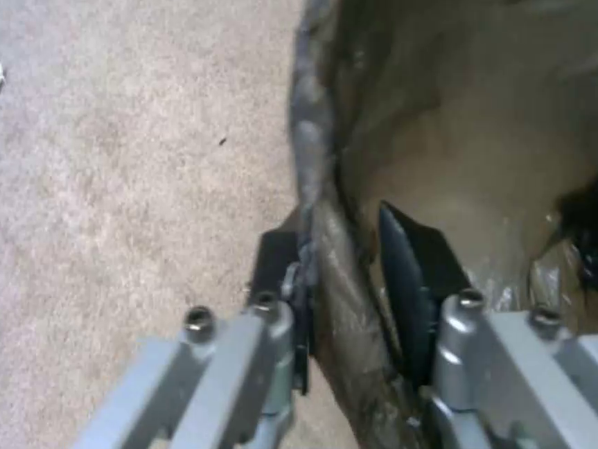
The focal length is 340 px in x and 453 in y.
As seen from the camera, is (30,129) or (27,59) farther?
(27,59)

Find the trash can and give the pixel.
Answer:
(344, 310)

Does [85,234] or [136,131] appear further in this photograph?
[136,131]

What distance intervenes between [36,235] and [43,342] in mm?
101

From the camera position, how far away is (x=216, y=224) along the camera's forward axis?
1.253 feet

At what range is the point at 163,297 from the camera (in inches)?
13.96

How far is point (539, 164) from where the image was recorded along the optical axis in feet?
0.702

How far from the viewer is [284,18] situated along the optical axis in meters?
0.494

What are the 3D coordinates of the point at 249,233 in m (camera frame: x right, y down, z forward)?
(-0.053, 0.008, 0.374)

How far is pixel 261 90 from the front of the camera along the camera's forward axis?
0.449 meters

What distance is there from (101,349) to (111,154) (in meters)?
0.183

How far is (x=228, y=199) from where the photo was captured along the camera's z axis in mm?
393

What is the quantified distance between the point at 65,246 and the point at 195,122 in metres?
0.182

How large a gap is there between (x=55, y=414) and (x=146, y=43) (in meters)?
0.369

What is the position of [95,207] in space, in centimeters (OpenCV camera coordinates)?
(-23.6, -1.5, 40.0)

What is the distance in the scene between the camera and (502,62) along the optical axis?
7.93 inches

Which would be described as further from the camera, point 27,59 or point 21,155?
point 27,59

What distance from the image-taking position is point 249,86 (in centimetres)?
45.3
